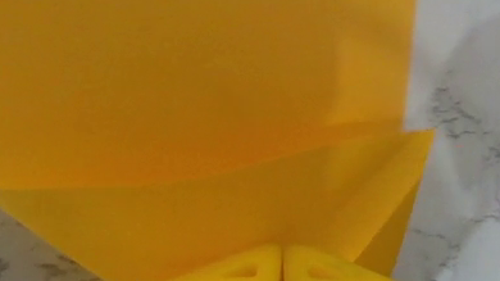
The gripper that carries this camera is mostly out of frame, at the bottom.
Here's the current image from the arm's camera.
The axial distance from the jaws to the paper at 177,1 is 1.5 centimetres.
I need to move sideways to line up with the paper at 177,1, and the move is 1.8 centimetres left.
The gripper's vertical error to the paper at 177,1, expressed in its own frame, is 4.8 centimetres up.
